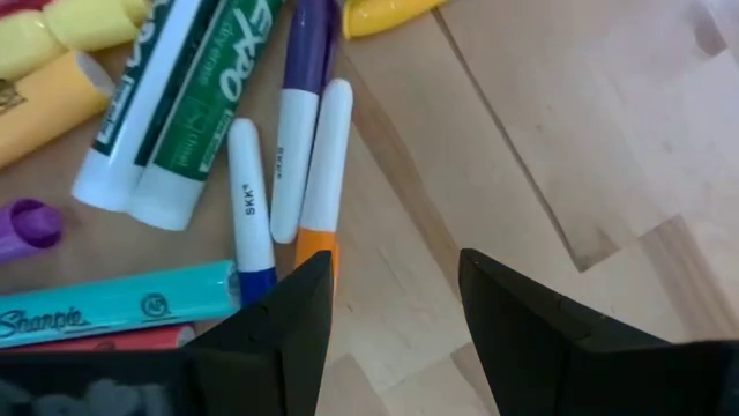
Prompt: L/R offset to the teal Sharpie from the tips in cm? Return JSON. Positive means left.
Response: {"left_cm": 9.0}

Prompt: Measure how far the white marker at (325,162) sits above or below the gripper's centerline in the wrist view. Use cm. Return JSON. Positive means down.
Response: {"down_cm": -2.5}

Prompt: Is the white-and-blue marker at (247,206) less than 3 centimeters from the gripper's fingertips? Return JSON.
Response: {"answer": false}

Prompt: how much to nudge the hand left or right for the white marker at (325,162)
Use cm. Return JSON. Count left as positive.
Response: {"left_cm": 2.5}

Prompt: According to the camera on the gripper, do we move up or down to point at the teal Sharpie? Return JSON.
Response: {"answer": "down"}

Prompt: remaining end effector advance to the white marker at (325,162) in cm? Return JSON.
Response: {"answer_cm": 2.8}

